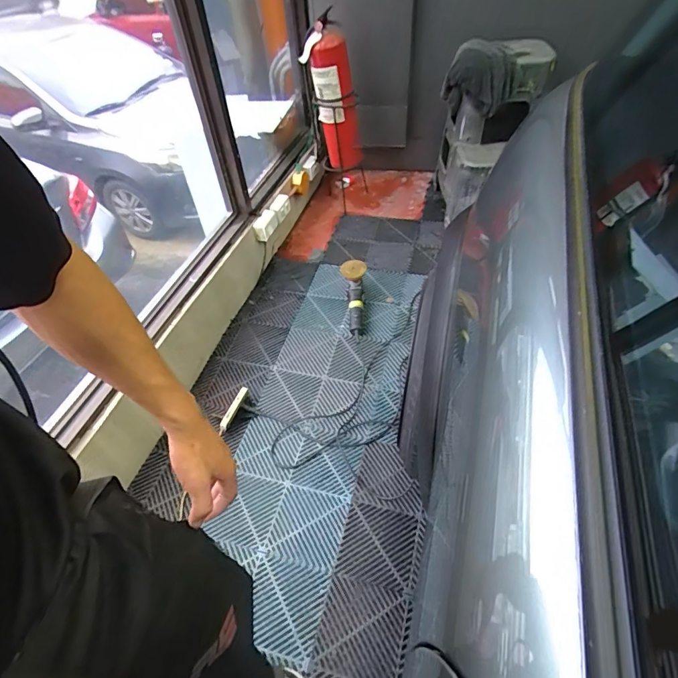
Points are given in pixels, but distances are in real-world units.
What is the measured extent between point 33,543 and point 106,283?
0.701 ft

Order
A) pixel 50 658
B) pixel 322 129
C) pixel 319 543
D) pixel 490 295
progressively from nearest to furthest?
1. pixel 50 658
2. pixel 319 543
3. pixel 490 295
4. pixel 322 129

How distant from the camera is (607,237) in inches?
60.86

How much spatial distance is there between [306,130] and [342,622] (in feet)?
6.874

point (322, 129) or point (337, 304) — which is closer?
point (337, 304)

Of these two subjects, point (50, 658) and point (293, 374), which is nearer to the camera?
point (50, 658)

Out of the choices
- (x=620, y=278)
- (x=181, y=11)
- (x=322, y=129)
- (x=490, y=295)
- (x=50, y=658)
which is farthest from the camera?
(x=322, y=129)

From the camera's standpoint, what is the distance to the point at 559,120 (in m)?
0.959

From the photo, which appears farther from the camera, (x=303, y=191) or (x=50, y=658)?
(x=303, y=191)

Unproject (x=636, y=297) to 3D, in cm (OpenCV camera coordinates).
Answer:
(106.7, -15.0, 152.6)

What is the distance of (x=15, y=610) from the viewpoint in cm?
26.5

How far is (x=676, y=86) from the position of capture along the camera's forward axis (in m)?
1.028

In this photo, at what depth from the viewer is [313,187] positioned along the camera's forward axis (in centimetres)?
234.5

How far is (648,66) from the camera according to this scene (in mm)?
939

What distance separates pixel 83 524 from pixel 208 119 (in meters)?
1.462

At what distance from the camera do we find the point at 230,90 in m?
1.974

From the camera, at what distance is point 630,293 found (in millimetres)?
1518

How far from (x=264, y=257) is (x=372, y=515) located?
1121 millimetres

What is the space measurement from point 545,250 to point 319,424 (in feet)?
3.493

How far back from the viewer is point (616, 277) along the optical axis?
1465 mm

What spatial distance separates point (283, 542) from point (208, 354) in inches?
29.14

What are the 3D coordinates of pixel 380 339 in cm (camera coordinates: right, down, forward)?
(15.2, 0.1, 156.4)

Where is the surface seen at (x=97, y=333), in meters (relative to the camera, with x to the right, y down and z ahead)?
(-0.215, -0.004, 0.378)
